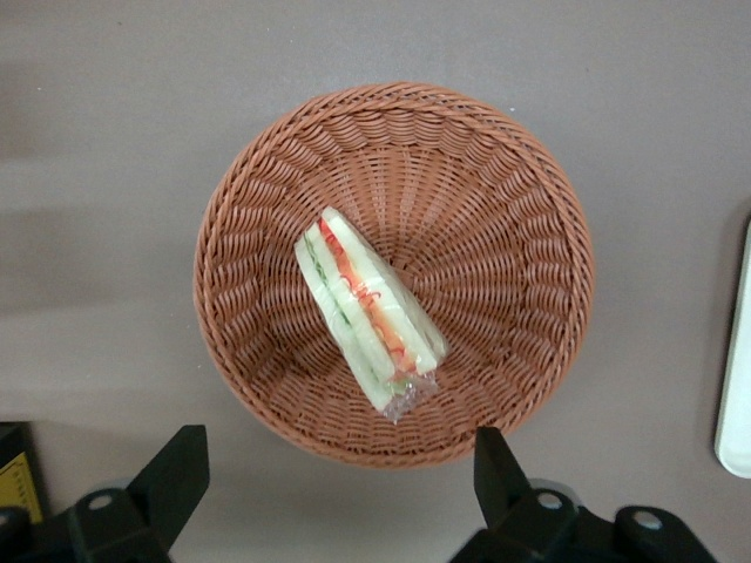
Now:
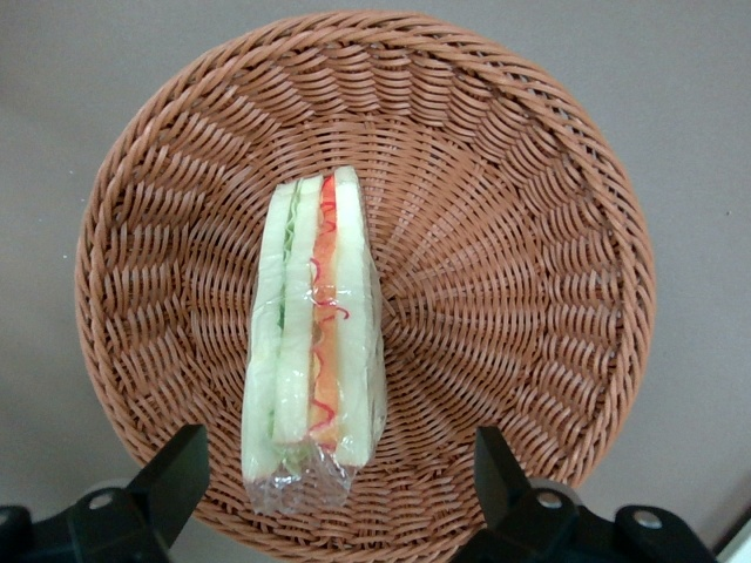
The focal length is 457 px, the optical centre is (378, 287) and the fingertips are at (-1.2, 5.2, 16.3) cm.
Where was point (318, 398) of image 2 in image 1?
[391, 347]
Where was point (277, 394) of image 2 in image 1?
[368, 358]
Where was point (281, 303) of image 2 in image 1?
[340, 311]
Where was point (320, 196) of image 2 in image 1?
[323, 235]
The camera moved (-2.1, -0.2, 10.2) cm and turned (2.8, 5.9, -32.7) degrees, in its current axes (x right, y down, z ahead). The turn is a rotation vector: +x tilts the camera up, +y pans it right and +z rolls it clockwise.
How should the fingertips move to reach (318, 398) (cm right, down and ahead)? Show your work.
Same point in image 1: (391, 347)
Lens distortion: small
With the camera's turn undone = (391, 347) rotated by (-2.8, -5.9, 32.7) degrees = (305, 353)
Parallax in y = 353 − 398 = -45 px
Pixels from centre = 353 − 287 = 66 px
Depth = (focal length × move down − pixels from centre × move ahead) / parallax = (457 × (-0.2) − 66 × 10.2) / (-45) = (-91.4 − 673.2) / (-45) = -764.6 / (-45) = 17.0 cm
Right of the camera = (x − centre x) × depth / focal length = (318 − 378) × 17.0 / 457 = -2.2 cm
Down from the camera = (y − centre y) × depth / focal length = (398 − 287) × 17.0 / 457 = 4.1 cm
Offset = (right, down, depth) − fingertips = (-2.2, 4.1, 17.0) − (-1.2, 5.2, 16.3) = (-1.0, -1.1, 0.7) cm
Would the fingertips close on that exact spot? maybe
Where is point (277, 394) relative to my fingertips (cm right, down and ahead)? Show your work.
Same point in image 1: (368, 358)
Lens distortion: small
With the camera's turn undone = (368, 358) rotated by (-2.8, -5.9, 32.7) degrees = (279, 351)
Parallax in y = 351 − 394 = -43 px
Pixels from centre = 351 − 287 = 64 px
Depth = (focal length × move down − pixels from centre × move ahead) / parallax = (457 × (-0.2) − 64 × 10.2) / (-43) = (-91.4 − 652.8) / (-43) = -744.2 / (-43) = 17.3 cm
Right of the camera = (x − centre x) × depth / focal length = (277 − 378) × 17.3 / 457 = -3.8 cm
Down from the camera = (y − centre y) × depth / focal length = (394 − 287) × 17.3 / 457 = 4.1 cm
Offset = (right, down, depth) − fingertips = (-3.8, 4.1, 17.3) − (-1.2, 5.2, 16.3) = (-2.6, -1.1, 1.0) cm
Would the fingertips close on that exact spot? maybe
